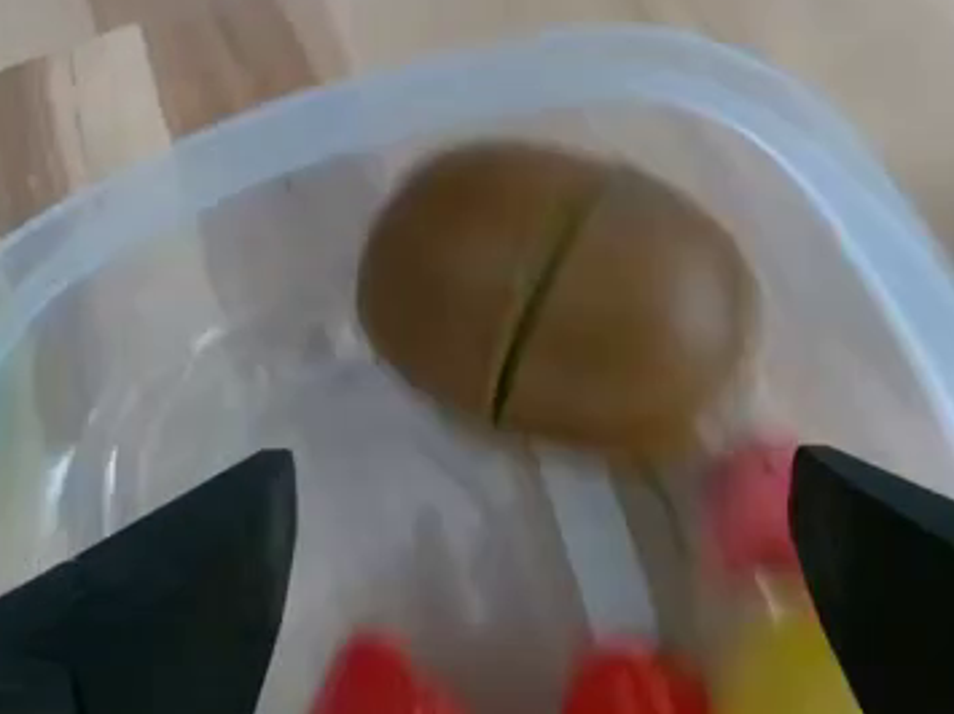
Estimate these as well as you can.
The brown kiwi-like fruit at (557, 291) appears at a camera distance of 5.3 inches.
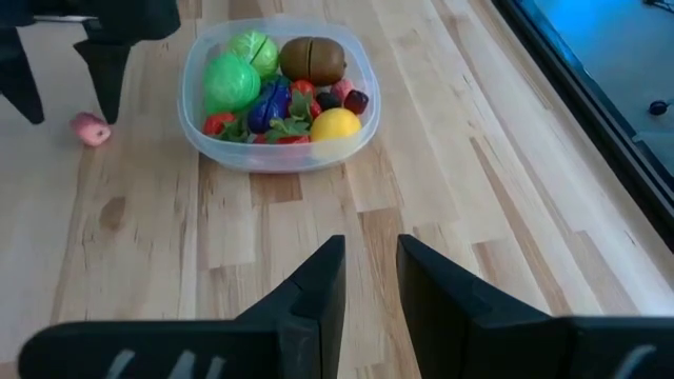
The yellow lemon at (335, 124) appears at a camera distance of 11.2 inches.
